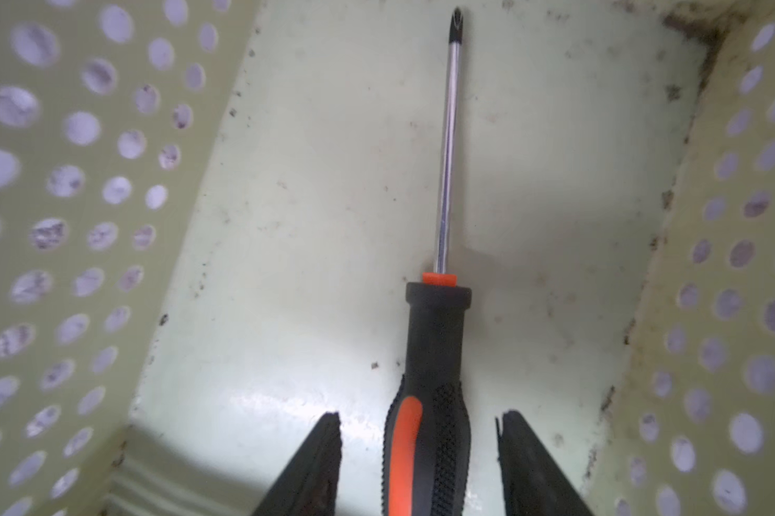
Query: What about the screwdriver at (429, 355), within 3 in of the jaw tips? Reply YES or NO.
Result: YES
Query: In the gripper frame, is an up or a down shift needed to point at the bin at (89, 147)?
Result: up
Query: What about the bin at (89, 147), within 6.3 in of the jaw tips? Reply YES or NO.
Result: YES
